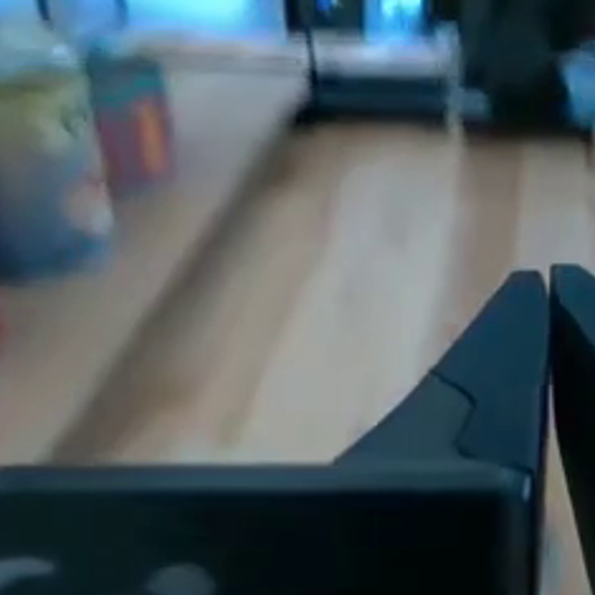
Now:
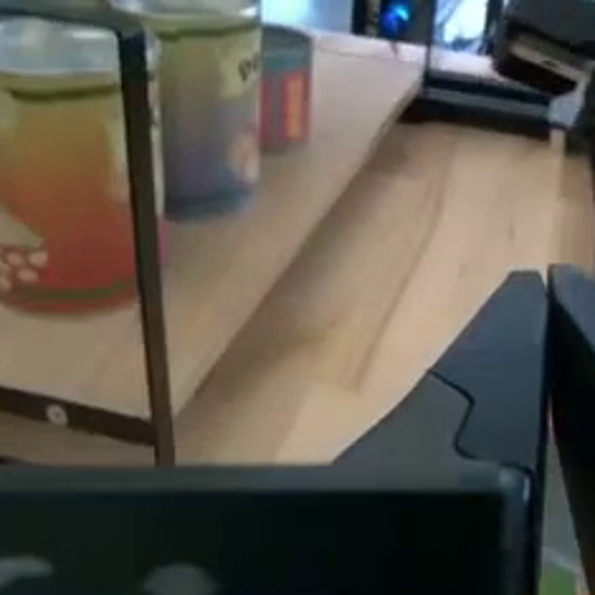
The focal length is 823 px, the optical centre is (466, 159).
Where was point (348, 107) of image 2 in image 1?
[219, 129]
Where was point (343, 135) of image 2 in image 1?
[214, 160]
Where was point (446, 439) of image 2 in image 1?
on the gripper
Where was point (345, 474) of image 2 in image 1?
on the gripper
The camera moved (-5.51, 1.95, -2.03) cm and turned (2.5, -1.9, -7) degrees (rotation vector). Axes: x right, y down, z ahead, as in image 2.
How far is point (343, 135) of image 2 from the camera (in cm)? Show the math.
In image 1: (214, 160)
Lens distortion: small
With the camera's turn undone = (214, 160) rotated by (-2.5, 1.9, 7) degrees = (243, 167)
Disparity in x = 243 - 343 = -100 px
Pixels from centre = 243 - 466 = -223 px
Depth = (focal length · move right - pixels from centre · move ahead) / disparity = (823 · (-5.51) - (-223) · (-2.03)) / (-100) = (-4534.73 - 452.69) / (-100) = -4987.42 / (-100) = 49.9 cm
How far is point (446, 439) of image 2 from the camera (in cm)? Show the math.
In image 1: it moves with the camera, so can't triangulate
Depth by eye ≈ 6.2 cm
